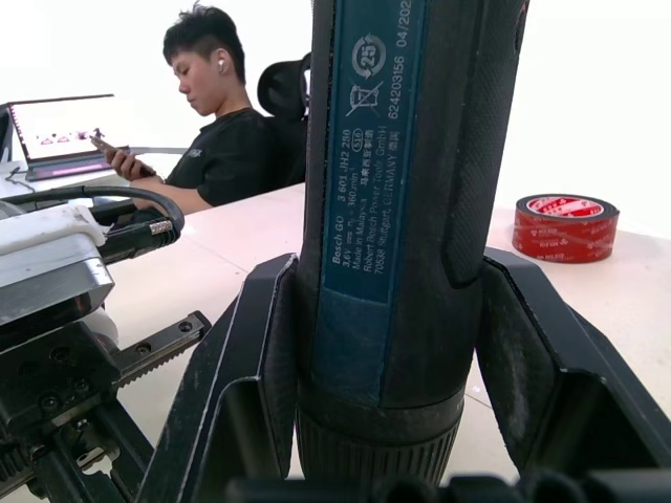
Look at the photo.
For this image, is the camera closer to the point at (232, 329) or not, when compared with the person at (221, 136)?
yes

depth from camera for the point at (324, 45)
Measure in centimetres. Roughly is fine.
Looks like 6 centimetres.

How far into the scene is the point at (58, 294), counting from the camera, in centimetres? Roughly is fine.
Roughly 10 centimetres from the viewpoint.

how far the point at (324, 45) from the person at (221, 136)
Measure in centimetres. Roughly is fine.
That's roughly 93 centimetres.

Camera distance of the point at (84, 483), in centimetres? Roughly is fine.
14 centimetres, roughly.

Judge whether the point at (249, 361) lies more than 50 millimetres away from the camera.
yes

